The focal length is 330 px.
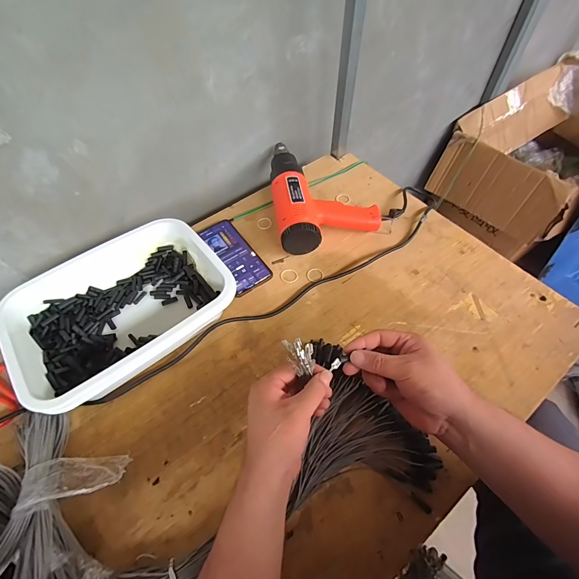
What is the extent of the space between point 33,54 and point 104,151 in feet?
0.456

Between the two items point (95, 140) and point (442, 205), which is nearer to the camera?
point (95, 140)

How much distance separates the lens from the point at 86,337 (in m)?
0.490

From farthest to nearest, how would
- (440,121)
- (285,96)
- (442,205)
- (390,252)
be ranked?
1. (442,205)
2. (440,121)
3. (285,96)
4. (390,252)

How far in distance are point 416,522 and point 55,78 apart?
0.713m

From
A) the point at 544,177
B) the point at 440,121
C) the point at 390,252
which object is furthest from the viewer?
the point at 440,121

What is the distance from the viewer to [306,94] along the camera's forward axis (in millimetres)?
703

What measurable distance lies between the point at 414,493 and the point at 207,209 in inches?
24.43

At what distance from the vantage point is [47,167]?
0.489m

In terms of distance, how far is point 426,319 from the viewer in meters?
0.523

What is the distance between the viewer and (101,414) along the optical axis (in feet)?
1.501

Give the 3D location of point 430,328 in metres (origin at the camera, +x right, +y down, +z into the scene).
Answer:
(0.220, 0.061, 0.514)

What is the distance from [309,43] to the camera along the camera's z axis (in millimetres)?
632

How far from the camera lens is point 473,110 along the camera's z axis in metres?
1.229

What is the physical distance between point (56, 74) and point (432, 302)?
0.627 meters

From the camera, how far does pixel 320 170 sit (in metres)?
0.745

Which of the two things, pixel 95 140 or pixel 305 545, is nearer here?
pixel 305 545

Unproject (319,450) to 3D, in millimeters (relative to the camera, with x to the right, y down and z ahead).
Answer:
(37, 203, 417)

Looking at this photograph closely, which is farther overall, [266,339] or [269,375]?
[266,339]

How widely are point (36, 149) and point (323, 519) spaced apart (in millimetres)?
620

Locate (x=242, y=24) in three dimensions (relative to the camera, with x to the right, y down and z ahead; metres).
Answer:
(-0.076, -0.431, 0.536)

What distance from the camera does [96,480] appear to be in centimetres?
34.7

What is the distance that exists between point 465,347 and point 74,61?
2.210 ft
